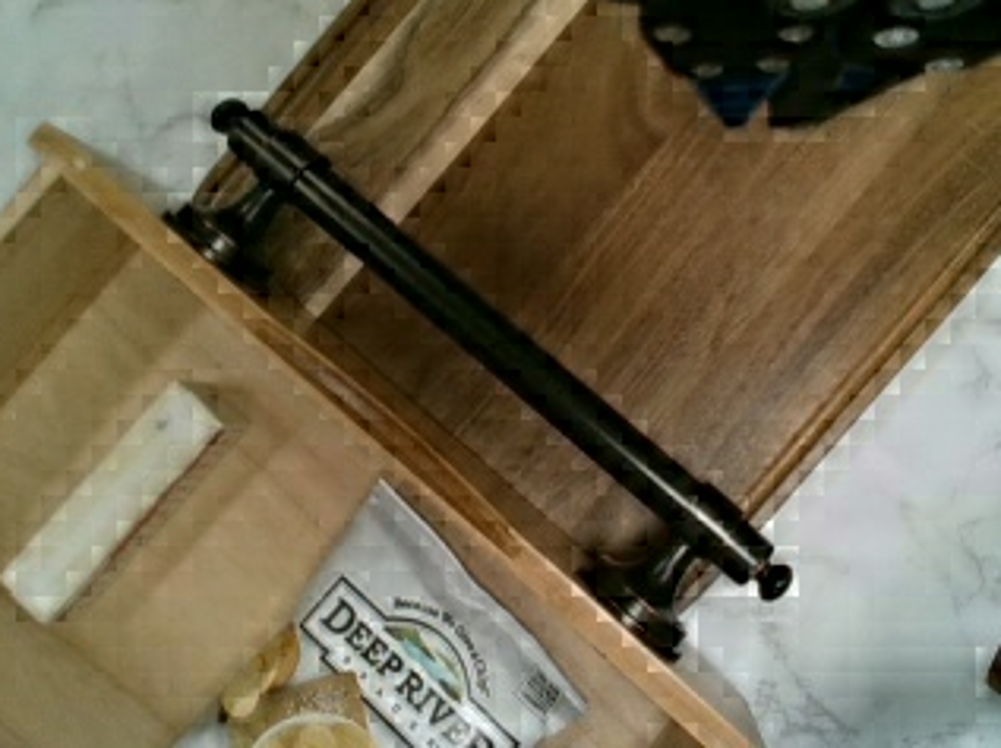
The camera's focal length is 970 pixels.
How wide is the butter located at (108, 500) where the fingers would close on it? -> 2.9 cm
Compute the depth of the butter located at (108, 500) in camera coordinates. -> 42.4 cm
how long is the butter located at (108, 500) -> 11.8 cm
Based on this photo, what's the distance between the chip bag located at (427, 654) and the cutting board located at (775, 260)? -> 23.1 cm
